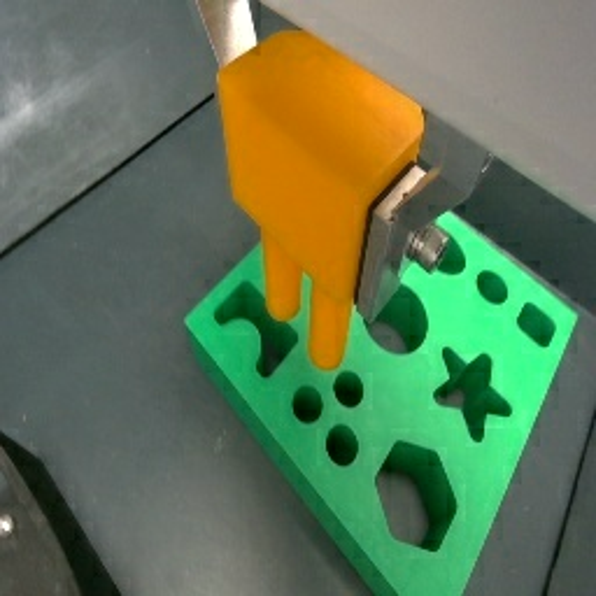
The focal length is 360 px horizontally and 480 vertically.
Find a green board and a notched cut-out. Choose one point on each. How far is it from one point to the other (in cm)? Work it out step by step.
Green board: pixel (408, 452), depth ~ 25.9 cm
Notched cut-out: pixel (247, 303), depth ~ 32.2 cm
Offset across the image ~ 14.6 cm
Depth offset = 32.2 - 25.9 = 6.3 cm
Straight-line distance = sqrt(offset across the image**2 + depth offset**2) = sqrt(14.6**2 + 6.3**2) = 15.9 cm
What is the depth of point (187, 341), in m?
0.331
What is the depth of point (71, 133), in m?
0.391
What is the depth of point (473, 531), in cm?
22.6
